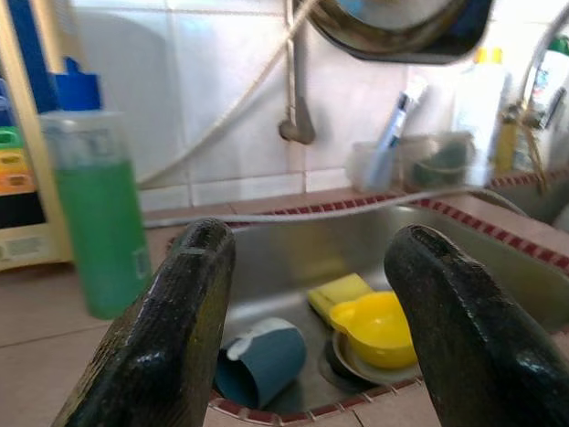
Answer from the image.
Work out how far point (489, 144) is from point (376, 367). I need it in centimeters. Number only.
41.6

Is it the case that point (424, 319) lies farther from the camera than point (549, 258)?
nope

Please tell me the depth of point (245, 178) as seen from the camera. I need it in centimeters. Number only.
58.9

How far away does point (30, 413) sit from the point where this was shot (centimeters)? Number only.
23.2

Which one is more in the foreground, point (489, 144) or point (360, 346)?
point (360, 346)

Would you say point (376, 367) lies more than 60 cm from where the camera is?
nope

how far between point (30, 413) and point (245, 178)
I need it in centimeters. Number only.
41.3

